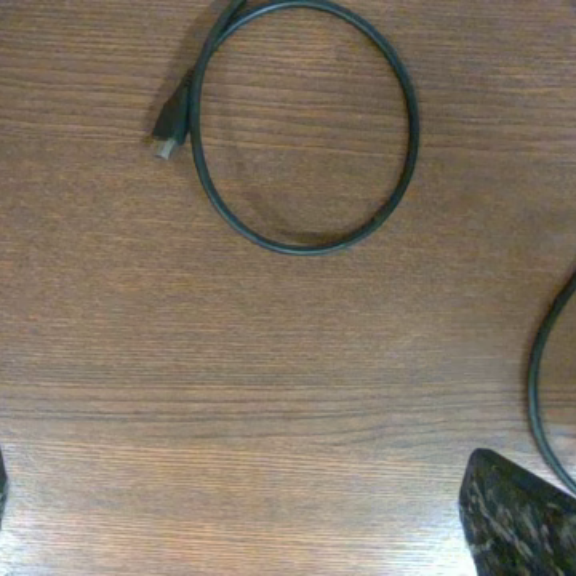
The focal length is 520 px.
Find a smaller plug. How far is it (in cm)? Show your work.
Pixel: (170, 130)
Edge pixels: (160, 155), (189, 86)
Span in pixels = √((189 - 160)² + (155 - 86)²) = 75 px
Physical span ≈ 4.3 cm
Depth = focal length · physical span / span in pixels = 520 · 4.3 / 75 = 29.8 cm
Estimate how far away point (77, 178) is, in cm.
30.0
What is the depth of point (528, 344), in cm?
30.3
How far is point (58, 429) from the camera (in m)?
0.31
